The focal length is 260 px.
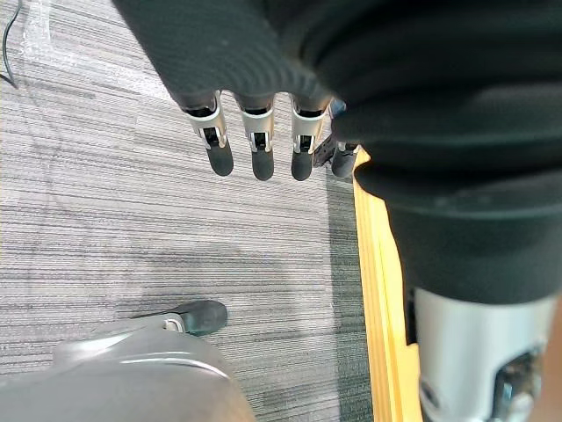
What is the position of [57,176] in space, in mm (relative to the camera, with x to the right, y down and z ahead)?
(-428, -79, 492)

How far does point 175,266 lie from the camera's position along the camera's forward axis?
0.53 m

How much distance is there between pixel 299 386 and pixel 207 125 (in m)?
0.60

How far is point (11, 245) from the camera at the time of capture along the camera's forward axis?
1.445 feet

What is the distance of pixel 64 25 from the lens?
0.56 m

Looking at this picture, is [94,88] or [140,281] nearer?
[140,281]

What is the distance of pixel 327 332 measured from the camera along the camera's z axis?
0.63 m

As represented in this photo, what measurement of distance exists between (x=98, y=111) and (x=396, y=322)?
715mm

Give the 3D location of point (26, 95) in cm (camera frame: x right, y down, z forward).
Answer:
(-50.2, -23.7, 50.3)

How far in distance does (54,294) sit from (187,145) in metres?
0.37

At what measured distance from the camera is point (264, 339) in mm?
570

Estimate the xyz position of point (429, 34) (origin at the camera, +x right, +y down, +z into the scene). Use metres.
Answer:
(0.022, -0.029, 0.042)

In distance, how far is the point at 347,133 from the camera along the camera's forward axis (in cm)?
6.3

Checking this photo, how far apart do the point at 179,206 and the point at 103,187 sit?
5.55 inches

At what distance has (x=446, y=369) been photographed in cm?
5.5

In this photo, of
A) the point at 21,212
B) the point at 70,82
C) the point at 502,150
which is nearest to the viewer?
the point at 502,150

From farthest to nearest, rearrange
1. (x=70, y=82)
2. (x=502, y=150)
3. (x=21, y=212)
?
(x=70, y=82) > (x=21, y=212) > (x=502, y=150)

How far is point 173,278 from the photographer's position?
0.53 m

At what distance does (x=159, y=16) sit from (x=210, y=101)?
0.06 m

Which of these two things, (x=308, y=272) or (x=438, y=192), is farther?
(x=308, y=272)

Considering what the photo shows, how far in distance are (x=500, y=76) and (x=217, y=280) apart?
0.57 metres

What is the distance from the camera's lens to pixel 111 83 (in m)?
0.58

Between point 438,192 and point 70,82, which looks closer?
point 438,192
